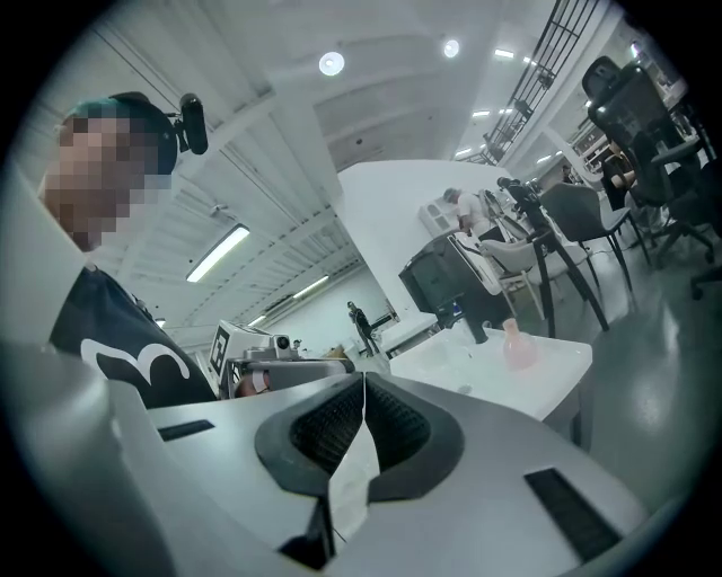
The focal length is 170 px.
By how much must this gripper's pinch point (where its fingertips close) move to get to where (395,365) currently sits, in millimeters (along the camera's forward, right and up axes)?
(669, 161, -321)

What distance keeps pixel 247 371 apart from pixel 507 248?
1191 mm

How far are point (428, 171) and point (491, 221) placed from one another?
2107 millimetres

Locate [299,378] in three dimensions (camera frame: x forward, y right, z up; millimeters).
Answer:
(131, -55, -77)

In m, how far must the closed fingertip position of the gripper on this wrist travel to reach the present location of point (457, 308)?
0.554

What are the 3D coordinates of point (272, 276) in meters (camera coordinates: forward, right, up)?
(3.608, -2.080, 0.274)

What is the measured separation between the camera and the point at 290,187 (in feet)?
6.216

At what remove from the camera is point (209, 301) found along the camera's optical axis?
274.5 cm

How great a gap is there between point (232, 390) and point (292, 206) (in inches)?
102.71

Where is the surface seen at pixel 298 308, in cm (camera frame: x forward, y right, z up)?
(487.8, -194.7, -58.7)

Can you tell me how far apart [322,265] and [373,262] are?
2.679 m

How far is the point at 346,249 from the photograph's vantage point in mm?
4431

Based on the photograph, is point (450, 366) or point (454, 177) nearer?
point (450, 366)

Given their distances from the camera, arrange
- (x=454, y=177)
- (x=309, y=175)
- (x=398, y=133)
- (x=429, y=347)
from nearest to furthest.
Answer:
(x=429, y=347), (x=309, y=175), (x=454, y=177), (x=398, y=133)

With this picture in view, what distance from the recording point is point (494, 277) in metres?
1.467

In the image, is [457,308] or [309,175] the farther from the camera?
[309,175]

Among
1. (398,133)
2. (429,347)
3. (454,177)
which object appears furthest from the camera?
(398,133)

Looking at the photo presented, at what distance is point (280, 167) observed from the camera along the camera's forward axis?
1554 mm

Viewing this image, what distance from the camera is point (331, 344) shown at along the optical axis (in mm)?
4761

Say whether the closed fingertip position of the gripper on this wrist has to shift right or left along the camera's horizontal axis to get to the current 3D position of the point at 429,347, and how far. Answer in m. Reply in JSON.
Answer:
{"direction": "right", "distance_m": 0.323}

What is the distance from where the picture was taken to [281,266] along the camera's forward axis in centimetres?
346.5

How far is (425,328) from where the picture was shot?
4.019ft

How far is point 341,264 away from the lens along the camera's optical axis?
15.786 feet

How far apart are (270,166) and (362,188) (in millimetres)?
2048

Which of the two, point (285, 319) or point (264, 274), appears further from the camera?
point (285, 319)

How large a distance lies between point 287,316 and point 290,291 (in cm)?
98.0

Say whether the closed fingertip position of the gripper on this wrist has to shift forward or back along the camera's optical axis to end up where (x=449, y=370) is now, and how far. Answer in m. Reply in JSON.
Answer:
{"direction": "forward", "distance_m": 0.387}
